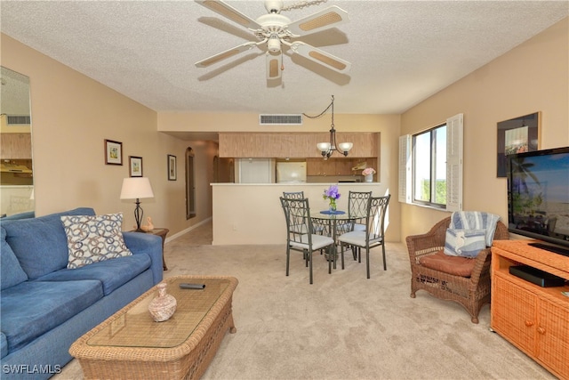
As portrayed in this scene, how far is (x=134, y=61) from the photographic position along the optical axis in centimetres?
296

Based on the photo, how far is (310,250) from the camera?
334 cm

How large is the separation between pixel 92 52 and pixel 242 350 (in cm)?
313

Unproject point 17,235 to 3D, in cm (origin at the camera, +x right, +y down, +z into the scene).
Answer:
(-215, 37, 220)

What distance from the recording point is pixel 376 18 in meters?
2.14

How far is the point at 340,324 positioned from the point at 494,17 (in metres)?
2.77

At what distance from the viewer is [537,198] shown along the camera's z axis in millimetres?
2084

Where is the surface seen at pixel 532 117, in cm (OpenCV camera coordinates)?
(219, -64, 242)

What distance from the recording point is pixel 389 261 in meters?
4.14

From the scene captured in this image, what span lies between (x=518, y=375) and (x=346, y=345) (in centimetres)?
107

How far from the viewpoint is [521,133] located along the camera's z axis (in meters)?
2.54

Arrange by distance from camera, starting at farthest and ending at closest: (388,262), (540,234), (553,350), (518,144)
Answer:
(388,262), (518,144), (540,234), (553,350)

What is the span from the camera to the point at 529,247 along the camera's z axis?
1983 mm

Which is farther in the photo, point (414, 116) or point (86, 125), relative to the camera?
point (414, 116)

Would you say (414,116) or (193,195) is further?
(193,195)

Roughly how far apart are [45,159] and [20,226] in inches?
34.9

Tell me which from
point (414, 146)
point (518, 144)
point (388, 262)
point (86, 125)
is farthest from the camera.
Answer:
point (414, 146)

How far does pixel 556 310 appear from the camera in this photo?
168cm

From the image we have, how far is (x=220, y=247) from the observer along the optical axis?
5141 millimetres

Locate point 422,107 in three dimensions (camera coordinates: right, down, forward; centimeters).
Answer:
(227, -136, 448)

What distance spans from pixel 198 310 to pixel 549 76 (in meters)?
3.30

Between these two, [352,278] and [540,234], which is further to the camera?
[352,278]

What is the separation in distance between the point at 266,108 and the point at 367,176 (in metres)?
2.40
